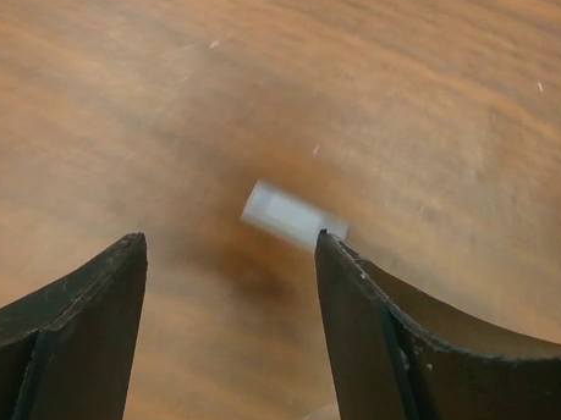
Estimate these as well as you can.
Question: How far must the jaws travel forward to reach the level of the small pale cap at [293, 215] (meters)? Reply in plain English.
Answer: Along where the gripper points, the separation between its tips and the small pale cap at [293, 215] is 0.03m.

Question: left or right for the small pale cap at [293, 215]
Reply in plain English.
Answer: To bring the tool in line with the small pale cap at [293, 215], nudge it right.

